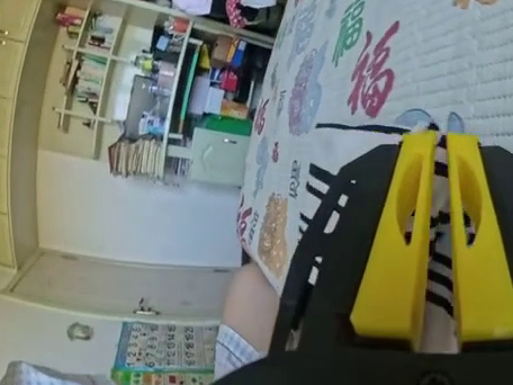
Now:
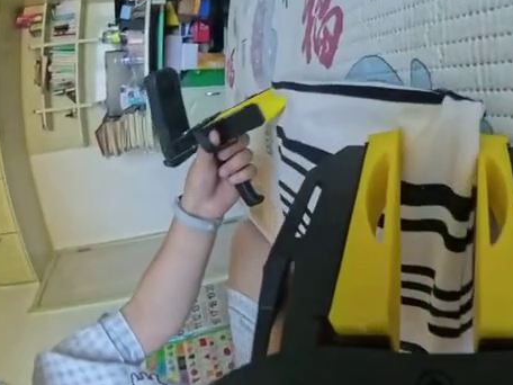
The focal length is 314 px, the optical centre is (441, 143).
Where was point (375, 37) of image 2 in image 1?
[420, 95]
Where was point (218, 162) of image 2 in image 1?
moved
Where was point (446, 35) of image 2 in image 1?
[481, 95]
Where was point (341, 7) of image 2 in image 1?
[393, 70]
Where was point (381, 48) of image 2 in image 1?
[425, 104]
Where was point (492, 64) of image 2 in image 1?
out of view
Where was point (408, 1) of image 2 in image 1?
[453, 69]
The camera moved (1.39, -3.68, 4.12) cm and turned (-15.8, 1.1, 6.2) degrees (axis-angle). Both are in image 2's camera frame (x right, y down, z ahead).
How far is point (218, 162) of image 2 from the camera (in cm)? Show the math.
In image 1: it moved, so can't triangulate
Depth ≈ 33.8 cm
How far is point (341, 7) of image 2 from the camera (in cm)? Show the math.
In image 1: (393, 70)
Lens distortion: too large to triangulate
Depth ≈ 22.6 cm
